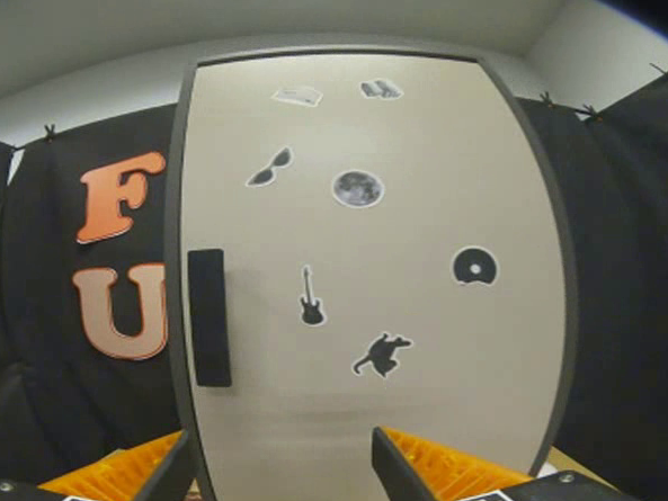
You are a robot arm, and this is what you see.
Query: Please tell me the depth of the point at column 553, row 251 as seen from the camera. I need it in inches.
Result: About 12.2 in
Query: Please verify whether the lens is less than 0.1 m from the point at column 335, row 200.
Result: No
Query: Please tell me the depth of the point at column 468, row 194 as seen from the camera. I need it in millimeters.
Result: About 323 mm
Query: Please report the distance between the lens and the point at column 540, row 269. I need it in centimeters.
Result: About 30.9 cm
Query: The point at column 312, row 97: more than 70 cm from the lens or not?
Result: No
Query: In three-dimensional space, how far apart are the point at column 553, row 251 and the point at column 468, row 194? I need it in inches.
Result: About 4.7 in
